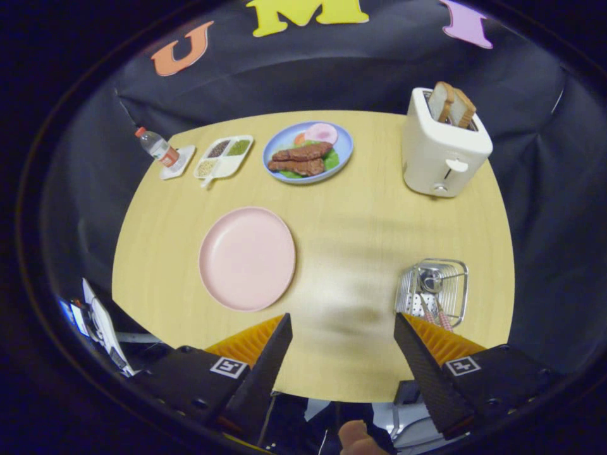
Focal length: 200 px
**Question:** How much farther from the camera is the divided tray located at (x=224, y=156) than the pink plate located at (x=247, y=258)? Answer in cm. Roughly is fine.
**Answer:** About 11 cm

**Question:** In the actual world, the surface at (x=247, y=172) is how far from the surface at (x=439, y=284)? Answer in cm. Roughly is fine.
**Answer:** About 49 cm

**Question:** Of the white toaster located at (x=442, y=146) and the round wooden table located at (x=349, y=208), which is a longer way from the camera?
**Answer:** The round wooden table

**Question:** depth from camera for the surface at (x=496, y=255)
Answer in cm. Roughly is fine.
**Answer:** About 27 cm

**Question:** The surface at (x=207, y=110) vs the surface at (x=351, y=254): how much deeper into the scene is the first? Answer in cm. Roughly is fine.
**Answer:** About 28 cm

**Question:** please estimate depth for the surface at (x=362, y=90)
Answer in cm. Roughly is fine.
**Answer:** About 49 cm

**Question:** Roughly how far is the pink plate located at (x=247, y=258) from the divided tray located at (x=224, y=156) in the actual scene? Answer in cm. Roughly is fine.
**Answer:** About 32 cm

